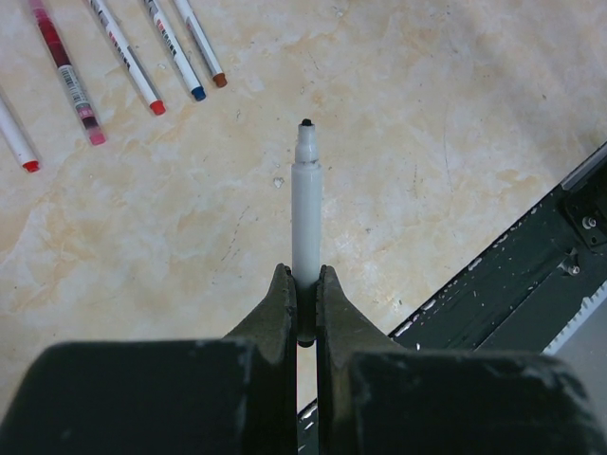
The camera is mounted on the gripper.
How far is the pens at (123, 55) from where the picture was taken?
(1) 449 mm (2) 168 mm (3) 103 mm (4) 275 mm
Answer: (4)
Let me know the depth of the surface at (258, 185).
(1) 306 mm (2) 610 mm
Answer: (1)
Find the depth of the surface at (471, 268).
(1) 728 mm (2) 356 mm
Answer: (2)
Estimate depth: the surface at (230, 246).
(1) 1457 mm (2) 856 mm (3) 295 mm (4) 503 mm
Answer: (3)
What is the depth value of the surface at (357, 56)?
(1) 238 mm (2) 342 mm
Answer: (2)
The surface at (161, 181): more than 400 mm from the lens or not?
(1) No (2) Yes
Answer: (1)
